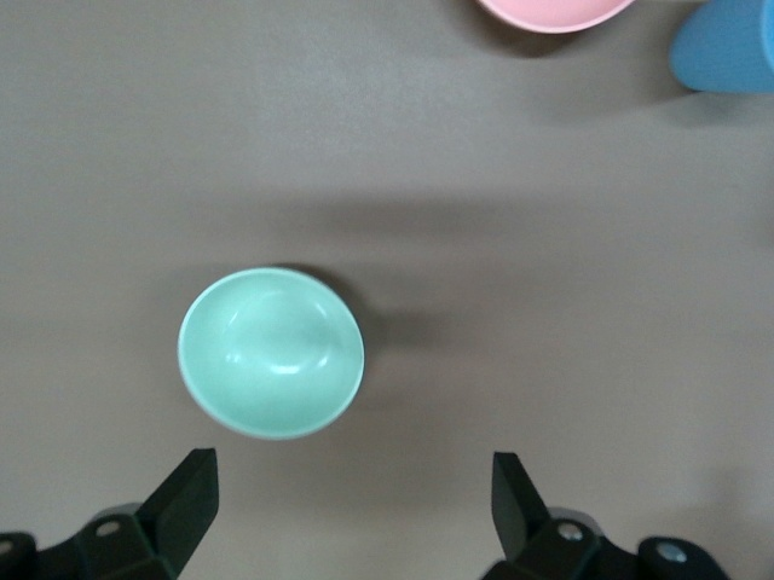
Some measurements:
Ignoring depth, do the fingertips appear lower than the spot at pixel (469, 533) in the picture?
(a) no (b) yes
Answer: a
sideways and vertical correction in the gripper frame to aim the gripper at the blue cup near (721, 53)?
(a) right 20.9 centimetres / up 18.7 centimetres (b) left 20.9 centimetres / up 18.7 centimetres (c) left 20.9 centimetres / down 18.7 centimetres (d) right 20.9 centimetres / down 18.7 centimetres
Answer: a
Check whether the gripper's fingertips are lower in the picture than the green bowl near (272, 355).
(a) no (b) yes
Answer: b
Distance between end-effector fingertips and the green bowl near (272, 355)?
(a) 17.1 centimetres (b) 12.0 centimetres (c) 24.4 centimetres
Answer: c
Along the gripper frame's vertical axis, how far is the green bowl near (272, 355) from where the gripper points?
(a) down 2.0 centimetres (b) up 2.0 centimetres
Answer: a
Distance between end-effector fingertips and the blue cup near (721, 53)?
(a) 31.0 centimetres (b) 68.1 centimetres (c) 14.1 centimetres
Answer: a
